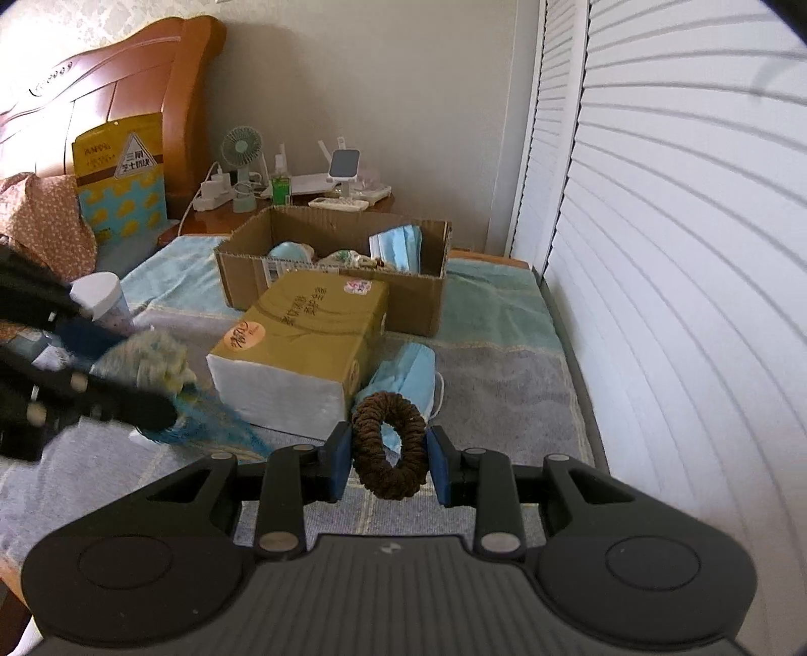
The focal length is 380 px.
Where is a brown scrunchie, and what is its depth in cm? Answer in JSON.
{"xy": [388, 481], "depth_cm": 12.4}
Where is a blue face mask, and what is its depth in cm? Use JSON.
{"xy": [396, 247], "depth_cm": 39.4}
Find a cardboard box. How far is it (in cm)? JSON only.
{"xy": [292, 365], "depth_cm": 21.8}
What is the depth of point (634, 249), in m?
0.243
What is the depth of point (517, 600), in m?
0.043
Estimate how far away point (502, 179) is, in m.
0.891
